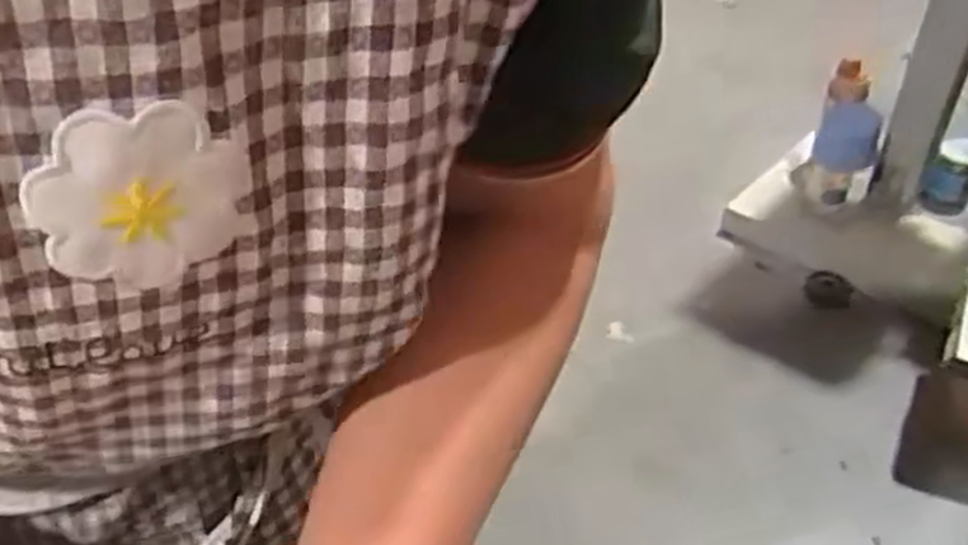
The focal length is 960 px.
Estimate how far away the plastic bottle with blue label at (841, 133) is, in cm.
149.8
